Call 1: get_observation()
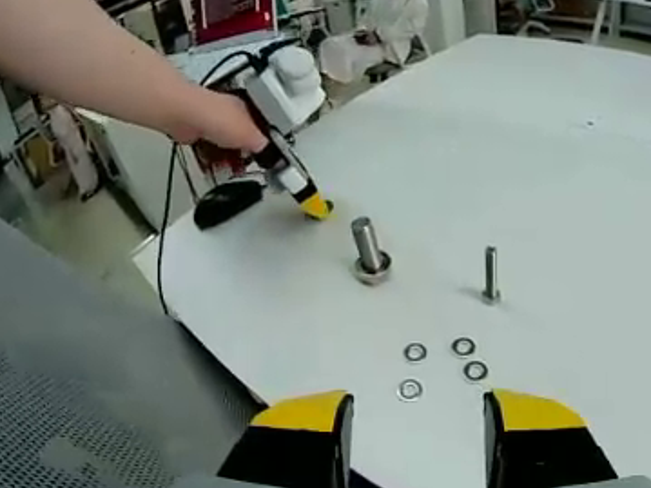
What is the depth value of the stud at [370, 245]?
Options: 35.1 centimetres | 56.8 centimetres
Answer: 35.1 centimetres
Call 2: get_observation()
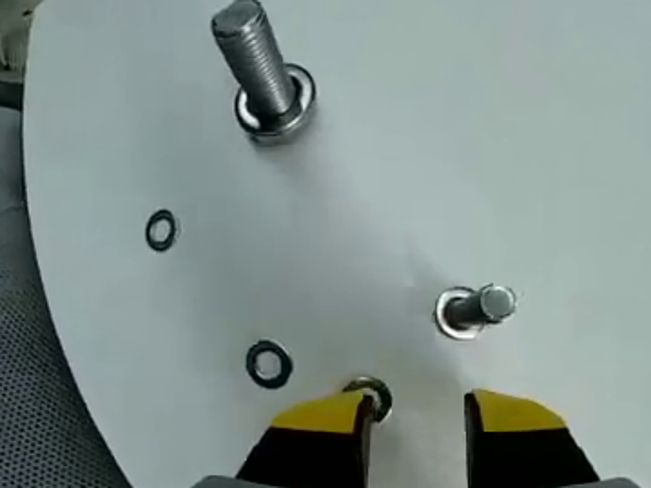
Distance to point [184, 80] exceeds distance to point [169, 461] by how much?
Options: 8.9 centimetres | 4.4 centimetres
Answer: 4.4 centimetres
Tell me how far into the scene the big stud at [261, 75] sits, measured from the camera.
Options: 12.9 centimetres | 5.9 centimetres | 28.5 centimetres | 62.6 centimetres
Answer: 12.9 centimetres
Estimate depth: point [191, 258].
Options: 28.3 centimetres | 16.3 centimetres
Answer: 16.3 centimetres
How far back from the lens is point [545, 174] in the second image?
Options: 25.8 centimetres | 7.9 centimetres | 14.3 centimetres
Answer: 14.3 centimetres
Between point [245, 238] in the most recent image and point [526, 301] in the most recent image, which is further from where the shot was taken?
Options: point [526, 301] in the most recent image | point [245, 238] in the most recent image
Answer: point [245, 238] in the most recent image
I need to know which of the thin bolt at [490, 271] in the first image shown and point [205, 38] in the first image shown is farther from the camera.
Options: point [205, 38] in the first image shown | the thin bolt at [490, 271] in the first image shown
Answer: point [205, 38] in the first image shown
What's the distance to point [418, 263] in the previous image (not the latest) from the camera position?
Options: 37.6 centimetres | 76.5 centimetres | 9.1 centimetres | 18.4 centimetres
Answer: 37.6 centimetres
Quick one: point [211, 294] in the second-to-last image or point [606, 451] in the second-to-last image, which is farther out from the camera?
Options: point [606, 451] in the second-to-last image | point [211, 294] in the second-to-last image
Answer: point [211, 294] in the second-to-last image
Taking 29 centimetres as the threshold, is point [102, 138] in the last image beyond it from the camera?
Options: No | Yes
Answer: No
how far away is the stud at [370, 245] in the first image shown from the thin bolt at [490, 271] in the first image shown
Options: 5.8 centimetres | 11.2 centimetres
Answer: 11.2 centimetres
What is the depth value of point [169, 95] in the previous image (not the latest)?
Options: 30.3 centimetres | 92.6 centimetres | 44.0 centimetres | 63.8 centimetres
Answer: 30.3 centimetres
